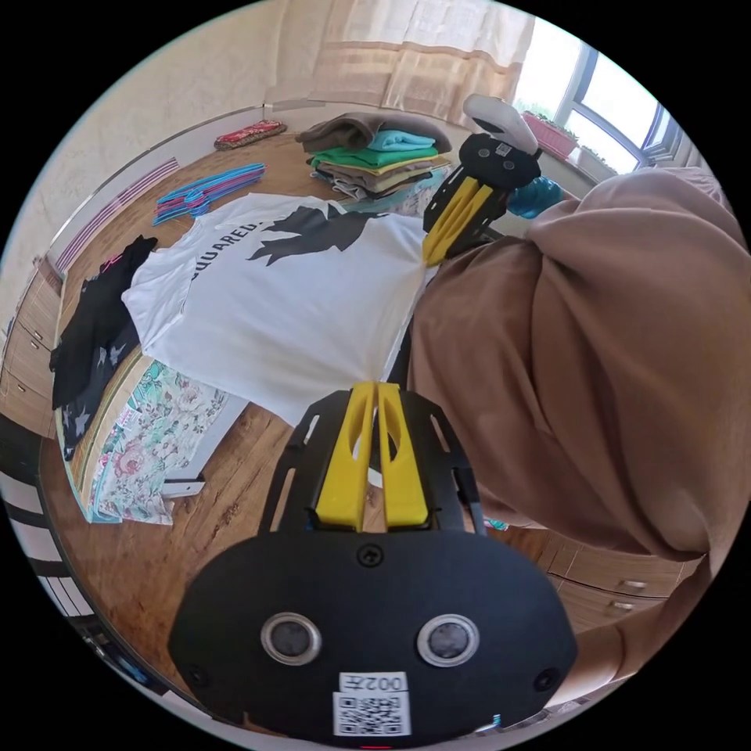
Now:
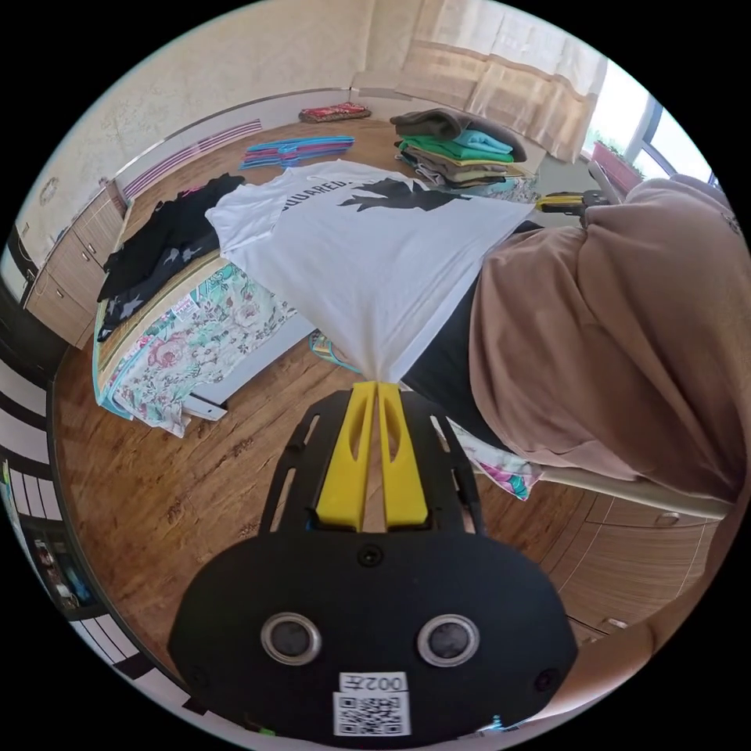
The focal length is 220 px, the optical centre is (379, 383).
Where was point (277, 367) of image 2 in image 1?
[240, 426]
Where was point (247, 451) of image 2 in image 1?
[236, 517]
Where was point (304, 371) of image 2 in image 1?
[268, 424]
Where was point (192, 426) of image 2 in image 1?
[177, 507]
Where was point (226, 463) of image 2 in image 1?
[220, 532]
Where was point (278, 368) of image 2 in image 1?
[241, 426]
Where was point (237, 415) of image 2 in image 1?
[215, 483]
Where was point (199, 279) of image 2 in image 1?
[132, 385]
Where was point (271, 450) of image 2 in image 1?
[259, 511]
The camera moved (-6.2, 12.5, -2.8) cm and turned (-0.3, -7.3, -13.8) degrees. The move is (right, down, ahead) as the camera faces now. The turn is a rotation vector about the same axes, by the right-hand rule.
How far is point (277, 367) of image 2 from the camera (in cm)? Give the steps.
In image 1: (240, 426)
Lens distortion: too large to triangulate
Depth ~ 99.2 cm
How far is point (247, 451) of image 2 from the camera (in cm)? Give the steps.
In image 1: (236, 517)
Lens distortion: too large to triangulate
Depth ~ 85.4 cm
